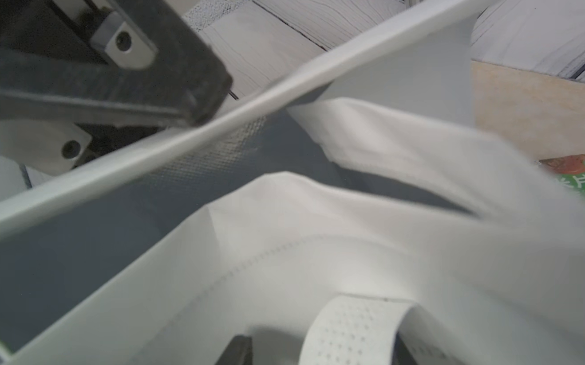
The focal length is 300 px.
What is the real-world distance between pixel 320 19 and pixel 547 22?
337mm

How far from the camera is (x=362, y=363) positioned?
0.227 ft

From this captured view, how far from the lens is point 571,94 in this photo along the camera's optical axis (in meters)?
0.365

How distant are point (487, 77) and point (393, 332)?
20.28 inches

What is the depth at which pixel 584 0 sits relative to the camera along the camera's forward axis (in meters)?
0.351

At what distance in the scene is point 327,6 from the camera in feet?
1.644

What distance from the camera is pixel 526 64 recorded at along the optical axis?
1.464ft

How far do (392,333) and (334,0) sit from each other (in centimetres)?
54.3

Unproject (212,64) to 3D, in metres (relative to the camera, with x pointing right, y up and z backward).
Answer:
(-0.020, 0.028, -0.078)

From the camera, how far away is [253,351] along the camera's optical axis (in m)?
0.094

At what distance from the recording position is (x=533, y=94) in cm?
39.1

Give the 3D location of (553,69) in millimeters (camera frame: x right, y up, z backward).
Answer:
(389, 157, -415)

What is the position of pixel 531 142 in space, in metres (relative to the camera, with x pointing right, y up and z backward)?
(0.290, 0.045, -0.343)

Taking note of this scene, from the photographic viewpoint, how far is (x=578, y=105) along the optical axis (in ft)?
1.146

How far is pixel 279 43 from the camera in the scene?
1.627ft
